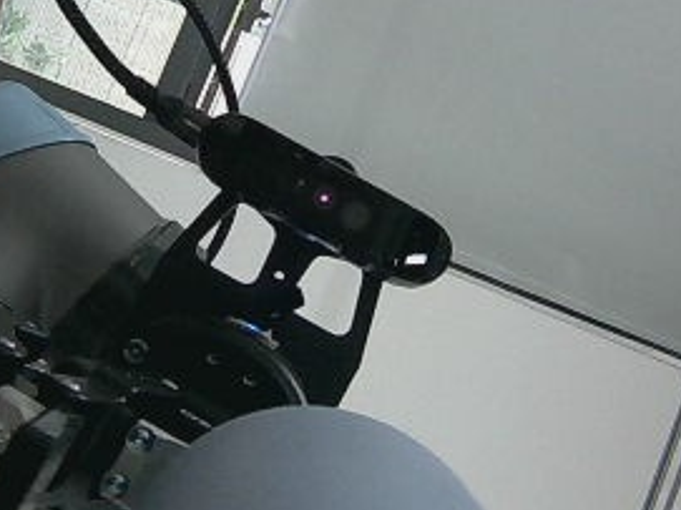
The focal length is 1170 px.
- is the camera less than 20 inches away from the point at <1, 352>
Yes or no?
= Yes
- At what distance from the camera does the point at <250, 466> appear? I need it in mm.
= 194
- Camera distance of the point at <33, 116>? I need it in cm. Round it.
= 48
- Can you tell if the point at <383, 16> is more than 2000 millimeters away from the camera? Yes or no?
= Yes
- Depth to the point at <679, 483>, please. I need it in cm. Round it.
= 135
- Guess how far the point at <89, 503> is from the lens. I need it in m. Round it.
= 0.27
